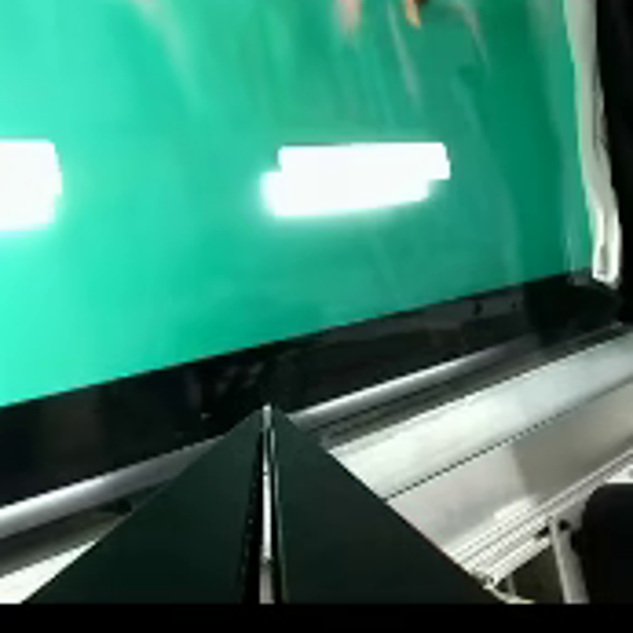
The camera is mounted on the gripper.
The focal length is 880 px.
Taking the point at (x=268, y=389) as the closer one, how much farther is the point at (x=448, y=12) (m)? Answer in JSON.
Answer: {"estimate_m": 0.175}
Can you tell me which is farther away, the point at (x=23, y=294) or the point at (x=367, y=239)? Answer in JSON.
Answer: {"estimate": "point at (x=367, y=239)"}
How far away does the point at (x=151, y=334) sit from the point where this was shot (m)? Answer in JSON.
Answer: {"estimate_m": 0.426}
